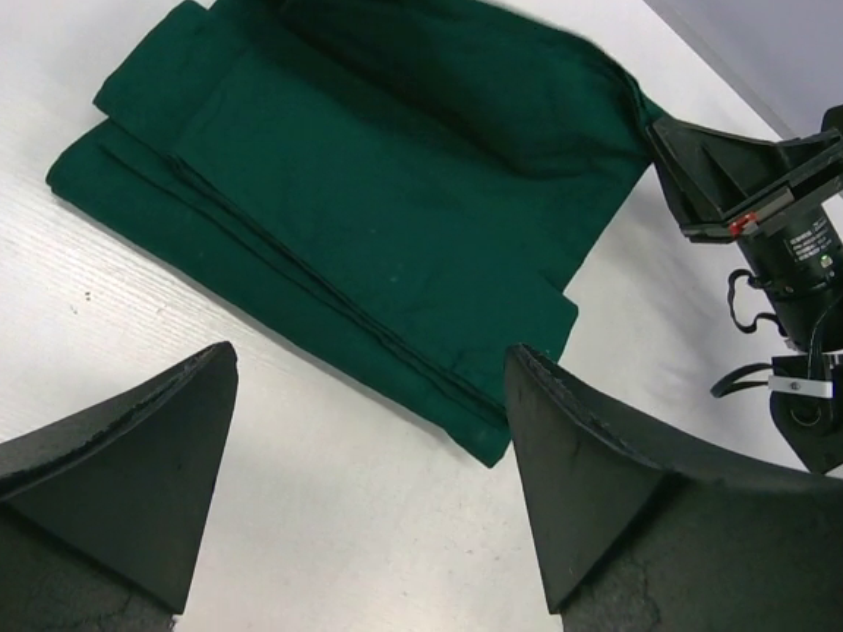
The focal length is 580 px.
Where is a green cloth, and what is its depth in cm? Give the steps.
Pixel: (385, 160)
Endpoints: (164, 19), (572, 275)
Apparent size = sqrt((572 - 164)^2 + (275 - 19)^2) = 482 px
Real size: about 32.4 cm
Distance = focal length * real size / apparent size = 580 * 32.4 / 482 = 39.0 cm
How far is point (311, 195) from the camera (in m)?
0.349
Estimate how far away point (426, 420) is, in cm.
40.2
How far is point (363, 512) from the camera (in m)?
0.377
